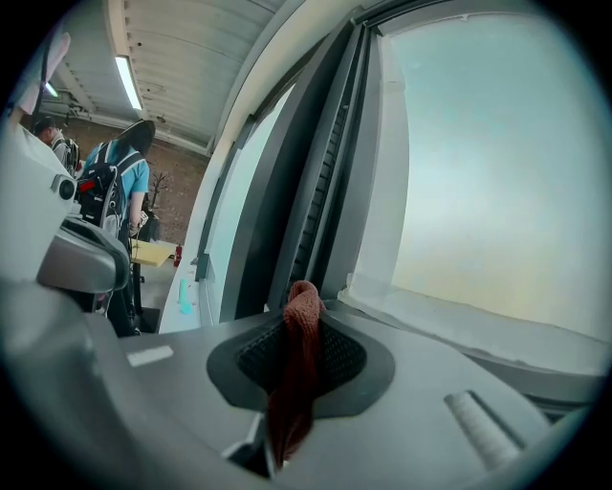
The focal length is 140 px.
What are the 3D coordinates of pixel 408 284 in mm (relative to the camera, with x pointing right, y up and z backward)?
(103, -44, -123)

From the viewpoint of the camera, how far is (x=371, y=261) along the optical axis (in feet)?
0.522

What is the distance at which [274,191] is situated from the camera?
14.5cm

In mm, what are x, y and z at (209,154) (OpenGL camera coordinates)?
(-2184, 1973, -2664)

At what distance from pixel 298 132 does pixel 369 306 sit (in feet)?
0.710

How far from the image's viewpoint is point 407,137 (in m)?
0.143

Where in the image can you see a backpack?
(114,187)

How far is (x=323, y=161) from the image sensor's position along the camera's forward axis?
0.129 m

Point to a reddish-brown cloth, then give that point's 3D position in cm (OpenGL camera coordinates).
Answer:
(297, 357), at (-0.5, -7.6, -8.0)

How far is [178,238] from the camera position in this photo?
2.760 m

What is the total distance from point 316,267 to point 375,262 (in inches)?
2.73

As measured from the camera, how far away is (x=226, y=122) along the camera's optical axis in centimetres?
170.5

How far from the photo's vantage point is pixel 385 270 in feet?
0.474

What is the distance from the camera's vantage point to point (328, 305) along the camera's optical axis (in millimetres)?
141

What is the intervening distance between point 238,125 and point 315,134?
253.5 cm

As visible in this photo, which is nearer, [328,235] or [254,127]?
[328,235]

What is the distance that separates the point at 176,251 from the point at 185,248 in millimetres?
1073

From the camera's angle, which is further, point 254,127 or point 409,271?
point 254,127

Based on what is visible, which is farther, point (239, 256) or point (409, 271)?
point (239, 256)
